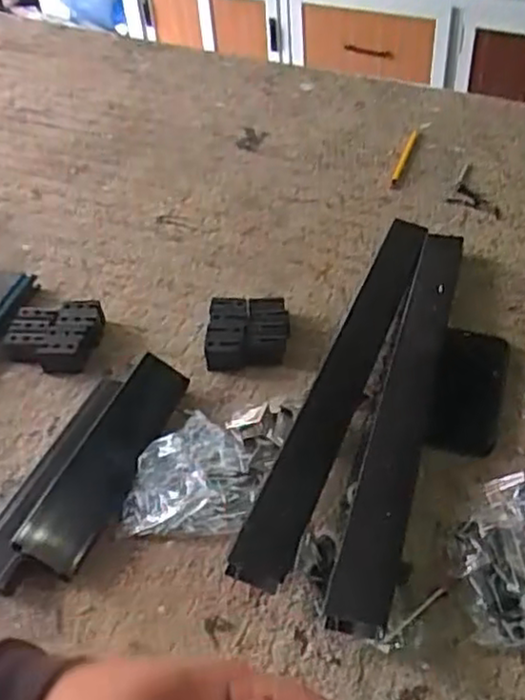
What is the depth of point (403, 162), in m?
1.086
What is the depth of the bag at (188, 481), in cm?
65.9
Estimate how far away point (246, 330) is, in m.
0.778
